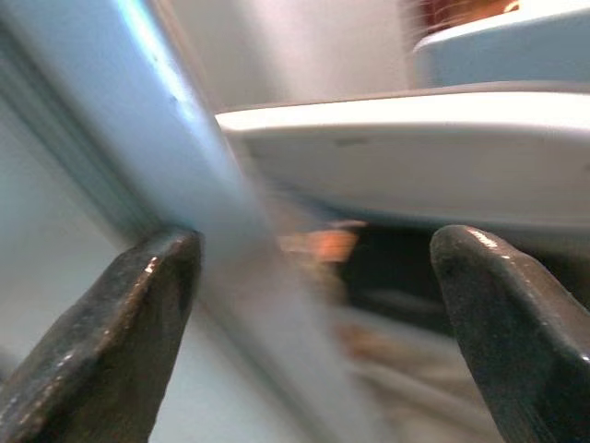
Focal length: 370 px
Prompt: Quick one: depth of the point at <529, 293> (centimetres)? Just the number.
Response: 6.5

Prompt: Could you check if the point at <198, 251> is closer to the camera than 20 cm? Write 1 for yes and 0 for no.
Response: 1

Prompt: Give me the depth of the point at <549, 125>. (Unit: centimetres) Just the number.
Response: 16.1

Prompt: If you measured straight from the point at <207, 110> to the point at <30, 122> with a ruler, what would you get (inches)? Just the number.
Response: 1.6

